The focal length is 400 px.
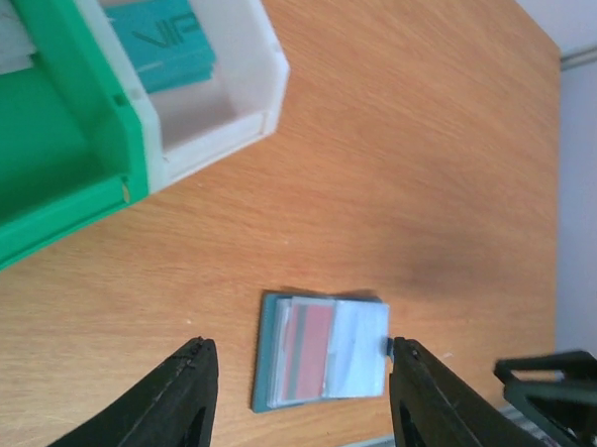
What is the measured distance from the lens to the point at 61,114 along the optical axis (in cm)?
26.3

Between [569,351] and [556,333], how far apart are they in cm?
49.2

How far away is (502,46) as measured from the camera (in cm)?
66.7

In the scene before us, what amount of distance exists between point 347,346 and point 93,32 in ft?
1.10

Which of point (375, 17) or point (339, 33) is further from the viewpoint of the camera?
point (375, 17)

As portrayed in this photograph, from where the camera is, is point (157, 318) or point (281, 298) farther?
point (281, 298)

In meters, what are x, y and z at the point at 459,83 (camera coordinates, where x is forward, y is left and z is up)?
(0.576, -0.237, 0.207)

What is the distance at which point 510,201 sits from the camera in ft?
2.15

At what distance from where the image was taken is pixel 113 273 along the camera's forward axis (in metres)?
0.28

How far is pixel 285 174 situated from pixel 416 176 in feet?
0.67

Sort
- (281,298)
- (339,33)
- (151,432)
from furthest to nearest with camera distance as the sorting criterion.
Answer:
(339,33) → (281,298) → (151,432)

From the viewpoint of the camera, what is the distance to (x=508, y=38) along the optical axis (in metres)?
0.68

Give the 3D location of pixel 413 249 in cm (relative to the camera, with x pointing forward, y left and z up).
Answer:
(49.1, -14.3, -3.3)

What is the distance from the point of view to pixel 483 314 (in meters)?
0.59

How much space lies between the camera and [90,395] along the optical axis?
27.2cm

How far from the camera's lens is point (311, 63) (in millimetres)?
405

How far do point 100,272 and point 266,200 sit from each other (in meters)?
0.15

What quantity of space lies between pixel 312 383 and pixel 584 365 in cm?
23.0

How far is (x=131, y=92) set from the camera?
0.22 meters

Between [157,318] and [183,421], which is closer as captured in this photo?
[183,421]

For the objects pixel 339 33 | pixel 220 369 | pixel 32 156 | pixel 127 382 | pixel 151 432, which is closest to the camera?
pixel 151 432

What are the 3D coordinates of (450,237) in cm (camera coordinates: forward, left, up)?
(54.2, -20.9, -1.9)

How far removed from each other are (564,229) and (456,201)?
0.40 m
